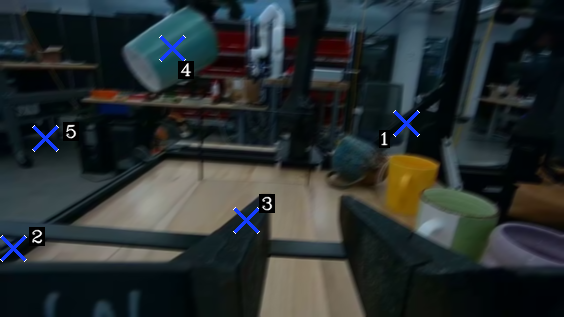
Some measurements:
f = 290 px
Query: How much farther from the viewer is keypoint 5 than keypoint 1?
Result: 3482 mm.
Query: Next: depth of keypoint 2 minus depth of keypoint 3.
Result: 272 mm.
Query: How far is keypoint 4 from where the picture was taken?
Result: 433 mm.
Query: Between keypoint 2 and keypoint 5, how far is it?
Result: 5053 mm.
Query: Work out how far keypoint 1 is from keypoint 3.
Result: 737 mm.
